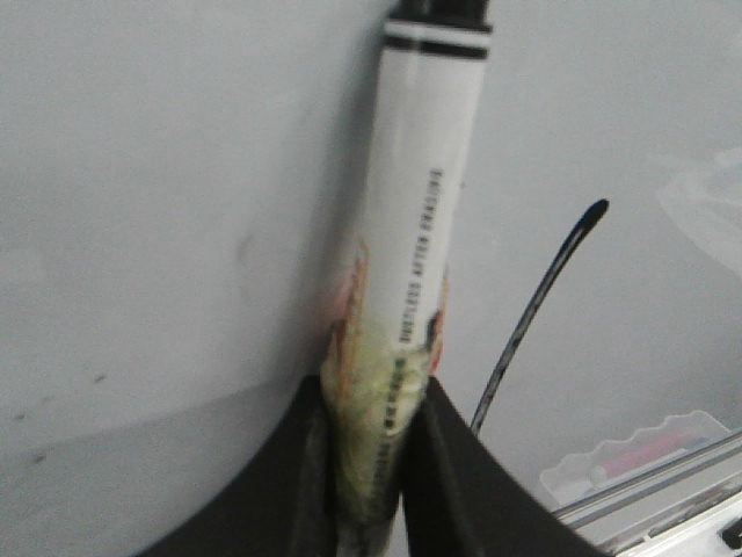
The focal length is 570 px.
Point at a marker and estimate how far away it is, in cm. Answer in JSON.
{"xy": [385, 347], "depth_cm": 9.3}
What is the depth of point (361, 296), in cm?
9.2
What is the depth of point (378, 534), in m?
0.105
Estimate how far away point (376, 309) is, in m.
0.091
